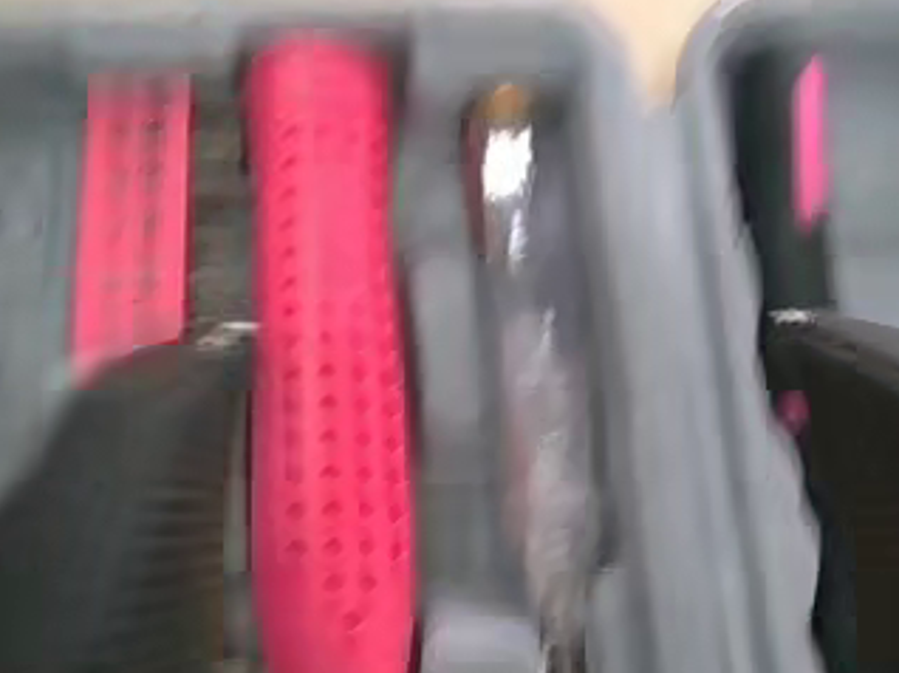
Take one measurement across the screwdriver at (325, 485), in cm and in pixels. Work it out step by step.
Actual size ≈ 2.1 cm
Edges: (251, 486), (407, 484)
Size in the image = sqrt((407 - 251)^2 + (486 - 484)^2) = 156 px
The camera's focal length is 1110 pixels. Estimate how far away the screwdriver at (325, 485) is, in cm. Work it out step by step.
Distance from the camera = focal length * actual size / size in the image = 1110 * 2.1 / 156 = 14.9 cm
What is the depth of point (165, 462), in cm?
7.3
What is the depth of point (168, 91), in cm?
17.3
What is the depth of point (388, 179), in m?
0.168
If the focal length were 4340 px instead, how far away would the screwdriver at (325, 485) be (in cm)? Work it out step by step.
Distance from the camera = focal length * actual size / size in the image = 4340 * 2.1 / 156 = 58.4 cm
